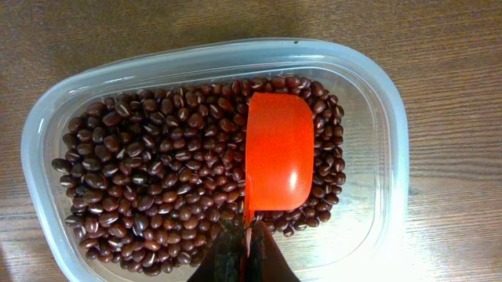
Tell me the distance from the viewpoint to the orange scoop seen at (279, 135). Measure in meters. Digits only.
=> 0.110
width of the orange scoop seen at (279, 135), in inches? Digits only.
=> 1.2
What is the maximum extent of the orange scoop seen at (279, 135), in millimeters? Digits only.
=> 54
